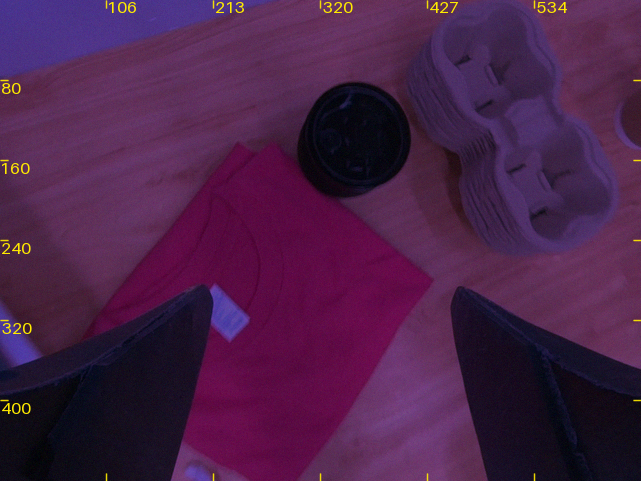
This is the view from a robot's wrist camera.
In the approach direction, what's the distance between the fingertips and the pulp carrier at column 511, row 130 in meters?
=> 0.218 metres
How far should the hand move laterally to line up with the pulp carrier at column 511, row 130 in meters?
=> right: 0.145 metres
